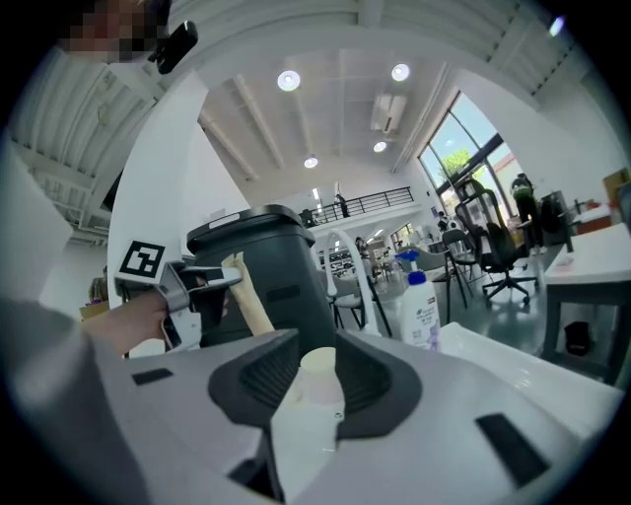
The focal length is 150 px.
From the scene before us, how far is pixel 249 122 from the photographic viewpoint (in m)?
3.325

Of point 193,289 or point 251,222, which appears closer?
point 193,289

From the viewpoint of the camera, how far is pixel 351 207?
5.563m

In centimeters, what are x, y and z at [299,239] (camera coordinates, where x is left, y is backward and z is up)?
(7.5, -58.8, 6.4)

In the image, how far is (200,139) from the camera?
1.628 m

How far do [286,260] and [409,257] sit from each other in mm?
401

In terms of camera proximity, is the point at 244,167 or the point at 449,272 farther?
the point at 244,167

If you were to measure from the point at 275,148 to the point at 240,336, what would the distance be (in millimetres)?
5695

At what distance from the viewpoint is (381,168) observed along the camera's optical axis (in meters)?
5.459

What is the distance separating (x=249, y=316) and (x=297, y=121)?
5.500m

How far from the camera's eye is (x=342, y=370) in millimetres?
93

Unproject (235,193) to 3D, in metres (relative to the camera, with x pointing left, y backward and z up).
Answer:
(1.659, -2.623, 1.232)

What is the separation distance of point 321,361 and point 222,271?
9.92 inches

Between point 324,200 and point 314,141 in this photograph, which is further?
point 324,200

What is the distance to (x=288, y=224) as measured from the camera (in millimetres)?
574

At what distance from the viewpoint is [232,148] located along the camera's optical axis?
3746 millimetres

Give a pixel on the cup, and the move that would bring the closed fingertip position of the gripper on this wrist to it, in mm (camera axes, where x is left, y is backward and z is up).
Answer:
[318, 370], offset (-9, -121, -154)

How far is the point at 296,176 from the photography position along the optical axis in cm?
546.3
